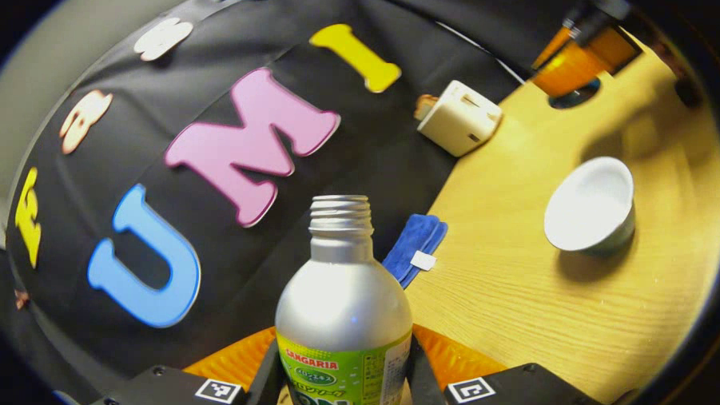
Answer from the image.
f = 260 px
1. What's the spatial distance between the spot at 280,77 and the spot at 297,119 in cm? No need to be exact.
16 cm.
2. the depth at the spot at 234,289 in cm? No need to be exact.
41 cm.
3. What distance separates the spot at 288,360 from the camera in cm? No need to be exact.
9 cm.
